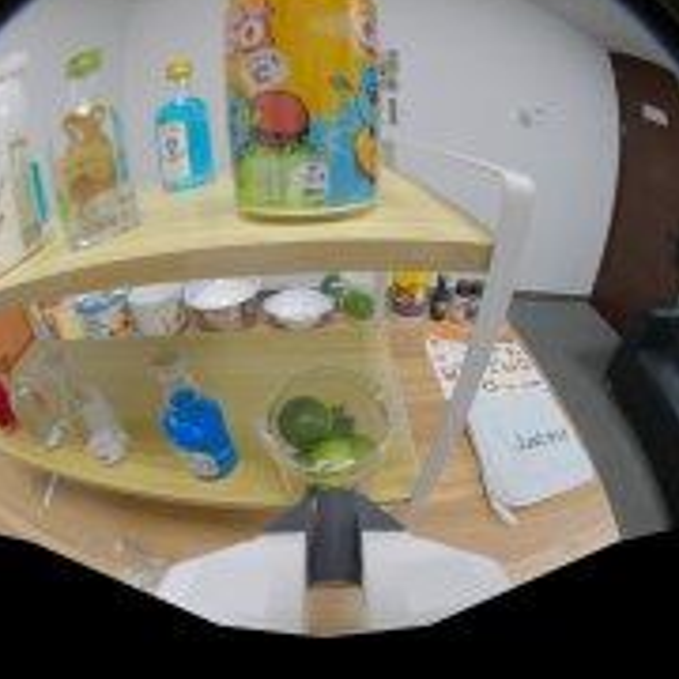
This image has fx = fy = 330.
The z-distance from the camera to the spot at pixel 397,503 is 19.9cm.
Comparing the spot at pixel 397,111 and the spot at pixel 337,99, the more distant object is the spot at pixel 397,111.
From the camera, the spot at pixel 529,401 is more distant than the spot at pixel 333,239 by 35.6cm.
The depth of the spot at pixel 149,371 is 29.1cm.
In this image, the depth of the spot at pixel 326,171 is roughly 9.3cm.
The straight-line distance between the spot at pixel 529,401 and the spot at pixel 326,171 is 49.0cm.
